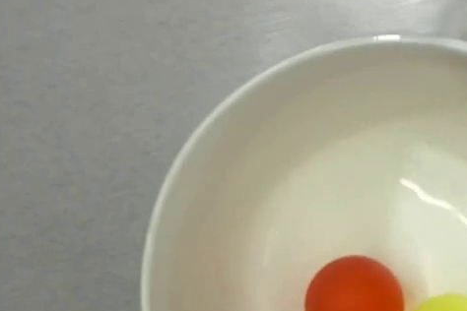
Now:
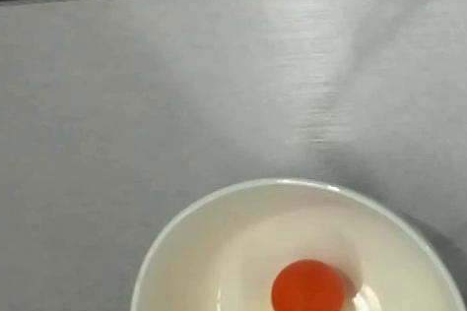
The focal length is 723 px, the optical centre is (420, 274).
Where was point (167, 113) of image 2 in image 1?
[179, 56]
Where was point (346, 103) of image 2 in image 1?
[409, 2]
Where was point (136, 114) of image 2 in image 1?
[139, 65]
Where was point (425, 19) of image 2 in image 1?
out of view
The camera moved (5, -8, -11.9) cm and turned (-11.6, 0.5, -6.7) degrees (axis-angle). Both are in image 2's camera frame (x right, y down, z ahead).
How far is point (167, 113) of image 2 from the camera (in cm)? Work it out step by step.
In image 1: (179, 56)
Lens distortion: small
Corrected for the turn = (179, 56) rotated by (11.6, -0.5, 6.7) degrees = (188, -148)
Parallax in y = -148 − 113 = -261 px
Pixels from centre = -148 − 274 = -422 px
Depth = (focal length × move down − pixels from centre × move ahead) / parallax = (723 × (-8) − (-422) × (-11.9)) / (-261) = (-5784 − 5021.8) / (-261) = -10805.8 / (-261) = 41.4 cm
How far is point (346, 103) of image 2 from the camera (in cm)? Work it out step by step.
In image 1: (409, 2)
Lens distortion: small
Corrected for the turn = (409, 2) rotated by (11.6, -0.5, 6.7) degrees = (446, -181)
Parallax in y = -181 − 103 = -284 px
Pixels from centre = -181 − 274 = -455 px
Depth = (focal length × move down − pixels from centre × move ahead) / parallax = (723 × (-8) − (-455) × (-11.9)) / (-284) = (-5784 − 5414.5) / (-284) = -11198.5 / (-284) = 39.4 cm
